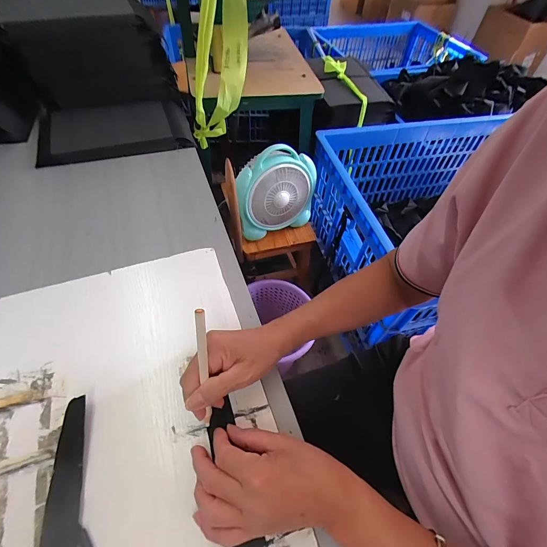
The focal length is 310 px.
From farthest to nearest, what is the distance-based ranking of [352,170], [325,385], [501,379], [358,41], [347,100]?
[358,41] → [352,170] → [347,100] → [325,385] → [501,379]

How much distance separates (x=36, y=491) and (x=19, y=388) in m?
0.110

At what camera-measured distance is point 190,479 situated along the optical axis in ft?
1.014

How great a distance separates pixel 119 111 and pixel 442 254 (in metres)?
0.643

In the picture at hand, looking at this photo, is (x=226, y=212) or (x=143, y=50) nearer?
(x=143, y=50)

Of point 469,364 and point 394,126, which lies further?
point 394,126

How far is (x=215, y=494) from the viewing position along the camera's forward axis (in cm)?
27.4

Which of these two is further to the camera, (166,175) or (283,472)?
(166,175)

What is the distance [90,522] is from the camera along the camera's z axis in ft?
0.929

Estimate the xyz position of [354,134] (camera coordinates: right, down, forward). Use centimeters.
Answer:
(25.8, -43.9, 98.0)

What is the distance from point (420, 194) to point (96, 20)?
1165 millimetres

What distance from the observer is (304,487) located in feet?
0.861

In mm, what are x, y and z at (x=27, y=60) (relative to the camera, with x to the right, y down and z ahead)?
(-432, -374, 554)

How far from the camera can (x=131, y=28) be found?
1.842 ft

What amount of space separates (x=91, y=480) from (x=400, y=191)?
126.6cm

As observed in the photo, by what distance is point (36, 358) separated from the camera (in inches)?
14.55

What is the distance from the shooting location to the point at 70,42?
54.2 centimetres

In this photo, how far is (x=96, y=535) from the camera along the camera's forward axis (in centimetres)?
27.9

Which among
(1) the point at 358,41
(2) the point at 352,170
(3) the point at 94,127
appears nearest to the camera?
(3) the point at 94,127

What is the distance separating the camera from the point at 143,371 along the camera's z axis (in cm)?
37.1

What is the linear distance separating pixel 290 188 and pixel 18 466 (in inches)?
28.64

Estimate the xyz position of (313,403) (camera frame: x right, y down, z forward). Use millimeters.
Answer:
(65, 210, 501)

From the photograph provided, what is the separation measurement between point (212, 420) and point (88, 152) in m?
0.532
